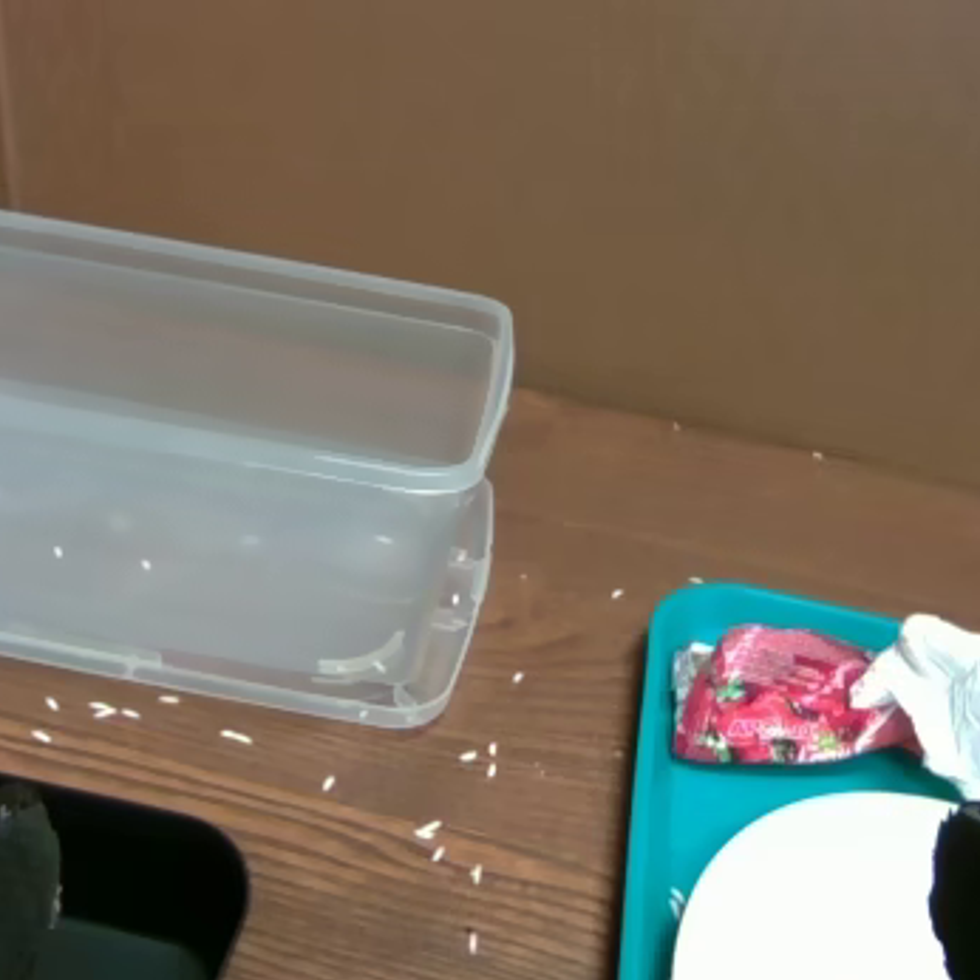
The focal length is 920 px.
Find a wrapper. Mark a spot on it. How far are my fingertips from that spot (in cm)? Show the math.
Where the fingertips would meet: at (489, 837), depth ≈ 9.5 cm
Wrapper: at (777, 703), depth ≈ 34.5 cm
Forward = object depth − fingertip depth = 34.5 − 9.5 = 25.0 cm
Right of the fingertips ≈ 10.6 cm
Down from the fingertips ≈ 3.8 cm
Distance = √(forward² + right² + down²) = √(25.0² + 10.6² + 3.8²) = 27.4 cm
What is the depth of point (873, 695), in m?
0.339
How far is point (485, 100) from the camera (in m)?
0.540
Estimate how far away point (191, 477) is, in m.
0.289
